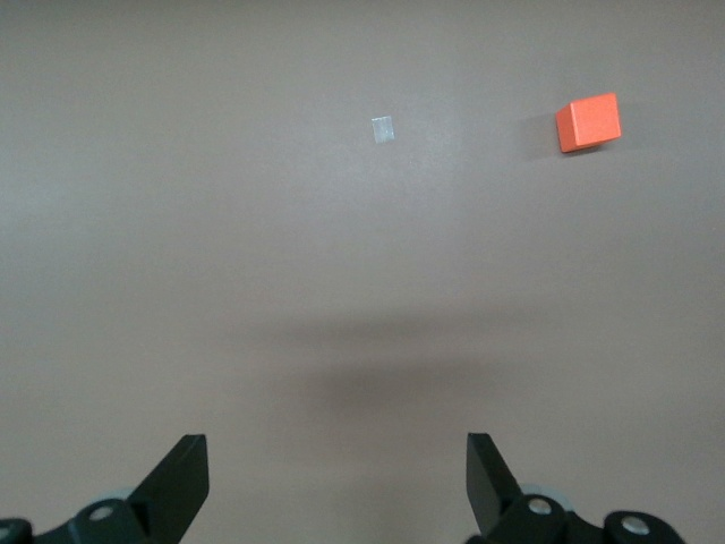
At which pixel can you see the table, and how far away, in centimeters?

334,447, 59.7 cm

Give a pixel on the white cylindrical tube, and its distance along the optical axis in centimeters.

Not in view

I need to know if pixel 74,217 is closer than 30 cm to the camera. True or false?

False

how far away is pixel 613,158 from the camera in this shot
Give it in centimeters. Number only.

52.8

